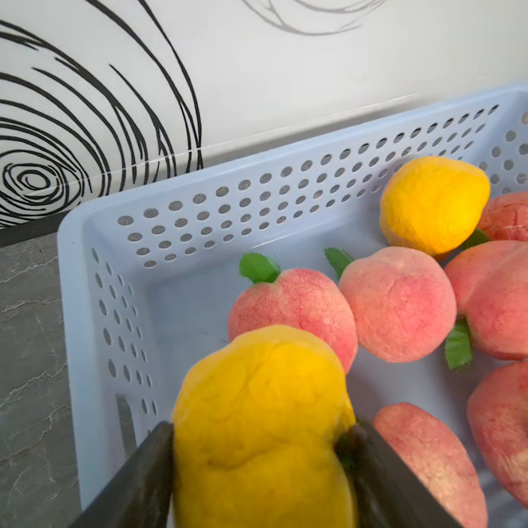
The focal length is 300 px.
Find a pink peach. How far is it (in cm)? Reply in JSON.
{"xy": [293, 311], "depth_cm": 15.0}
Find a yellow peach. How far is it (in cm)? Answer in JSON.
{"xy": [254, 379], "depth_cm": 8.2}
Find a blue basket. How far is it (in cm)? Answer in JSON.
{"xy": [208, 206], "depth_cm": 18.9}
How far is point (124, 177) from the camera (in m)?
0.28
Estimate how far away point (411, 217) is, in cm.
19.7
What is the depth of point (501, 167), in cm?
25.0
